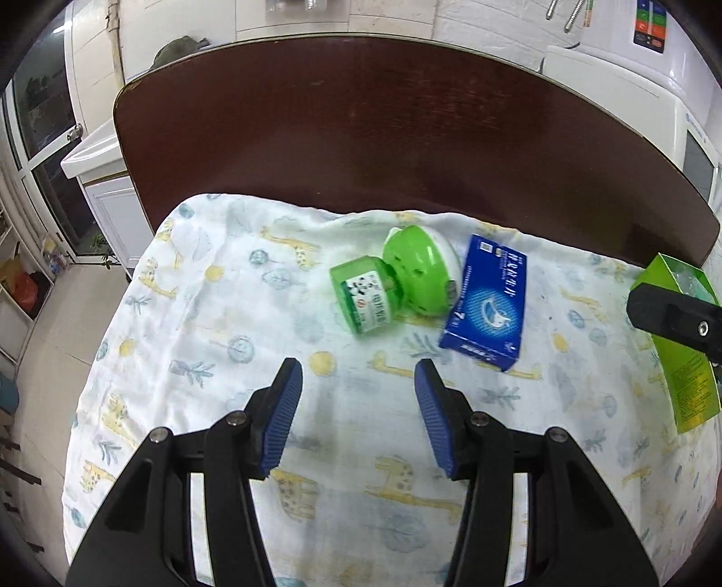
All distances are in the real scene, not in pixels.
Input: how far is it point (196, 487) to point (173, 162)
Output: Best guess: 0.259 meters.
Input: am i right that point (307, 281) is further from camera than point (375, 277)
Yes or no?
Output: Yes.
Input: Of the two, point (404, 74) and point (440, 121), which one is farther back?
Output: Probably point (440, 121).
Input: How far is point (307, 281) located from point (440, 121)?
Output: Straight line: 0.156 meters.
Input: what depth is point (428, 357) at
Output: 0.174 meters from the camera.
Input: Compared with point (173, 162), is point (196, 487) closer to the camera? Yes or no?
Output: Yes.
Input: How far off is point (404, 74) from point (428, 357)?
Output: My estimate is 0.191 meters.
